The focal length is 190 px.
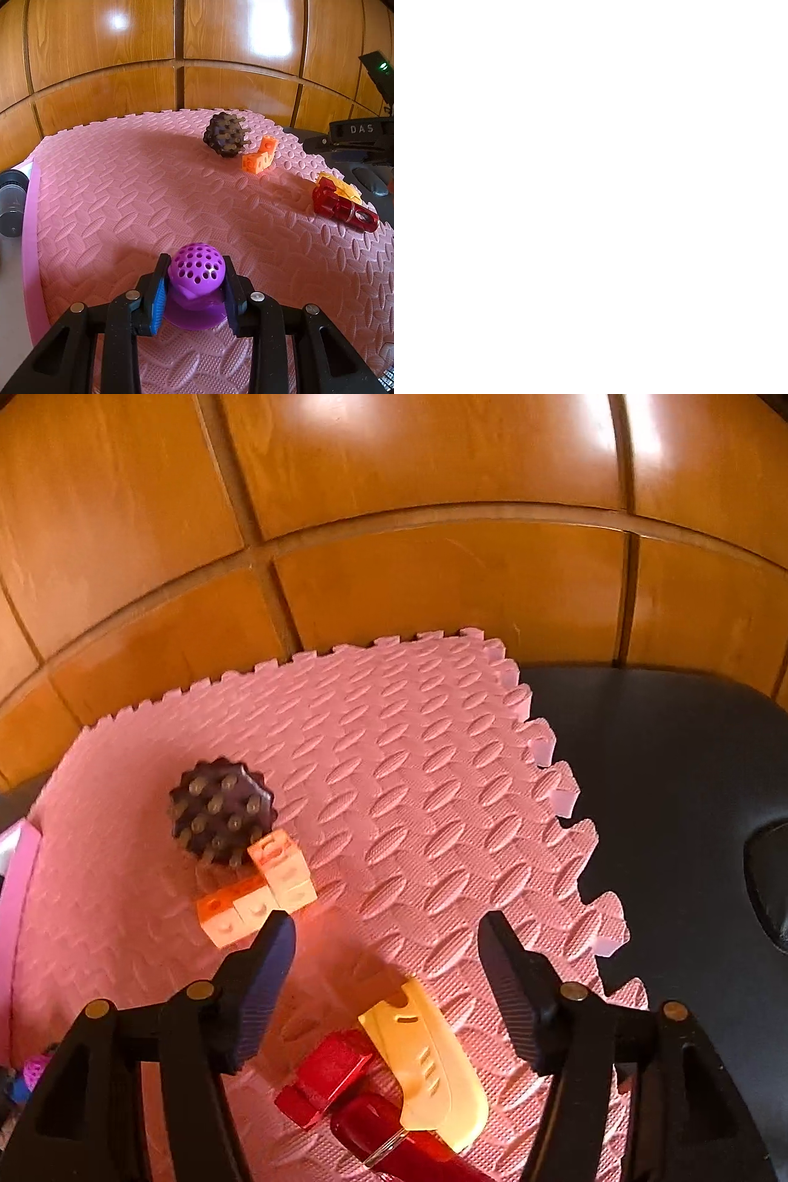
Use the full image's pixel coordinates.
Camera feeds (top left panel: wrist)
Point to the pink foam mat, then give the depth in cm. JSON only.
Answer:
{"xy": [135, 197], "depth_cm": 18.4}

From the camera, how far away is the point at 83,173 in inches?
8.49

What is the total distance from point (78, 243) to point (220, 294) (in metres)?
0.125

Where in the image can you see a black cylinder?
(11, 200)

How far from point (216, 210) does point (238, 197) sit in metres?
0.034

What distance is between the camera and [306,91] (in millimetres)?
474

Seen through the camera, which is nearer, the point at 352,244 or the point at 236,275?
the point at 236,275

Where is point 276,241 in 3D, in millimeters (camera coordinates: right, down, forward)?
(70, 38, 150)

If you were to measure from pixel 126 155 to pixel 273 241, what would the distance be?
21.7cm

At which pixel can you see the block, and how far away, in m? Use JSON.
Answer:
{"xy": [259, 156], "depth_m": 0.208}

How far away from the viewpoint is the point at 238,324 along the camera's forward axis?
5.9 cm

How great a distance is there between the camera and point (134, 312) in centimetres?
6.3

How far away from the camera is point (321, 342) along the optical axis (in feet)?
0.127

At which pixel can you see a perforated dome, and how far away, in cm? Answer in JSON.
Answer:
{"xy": [196, 270], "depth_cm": 8.7}

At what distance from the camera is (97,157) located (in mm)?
247

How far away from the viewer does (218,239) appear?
0.149 metres

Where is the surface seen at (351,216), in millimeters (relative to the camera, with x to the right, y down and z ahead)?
(172, 18, 154)

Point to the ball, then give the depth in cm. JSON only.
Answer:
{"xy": [226, 135], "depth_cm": 22.8}

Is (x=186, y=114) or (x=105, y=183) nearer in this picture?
(x=105, y=183)

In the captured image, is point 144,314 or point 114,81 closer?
point 144,314

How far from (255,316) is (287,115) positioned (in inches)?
24.68

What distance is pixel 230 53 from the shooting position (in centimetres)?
36.9
